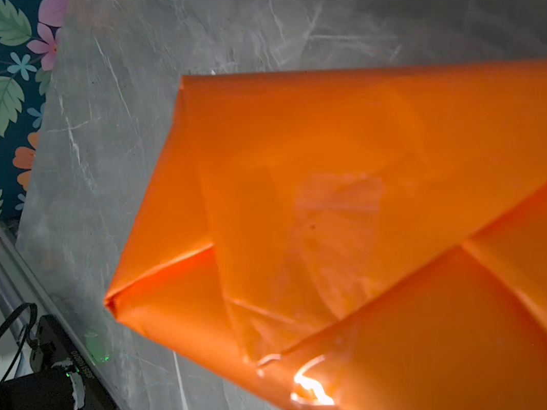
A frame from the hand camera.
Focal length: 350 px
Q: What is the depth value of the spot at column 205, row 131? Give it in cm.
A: 9.8 cm
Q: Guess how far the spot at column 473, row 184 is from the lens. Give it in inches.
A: 2.4 in
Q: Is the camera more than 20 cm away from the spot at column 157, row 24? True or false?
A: true
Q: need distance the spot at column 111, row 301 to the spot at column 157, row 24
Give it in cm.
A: 32.4 cm
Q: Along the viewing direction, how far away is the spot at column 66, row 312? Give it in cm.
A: 43.7 cm
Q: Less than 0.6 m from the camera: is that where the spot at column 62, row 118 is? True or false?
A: true
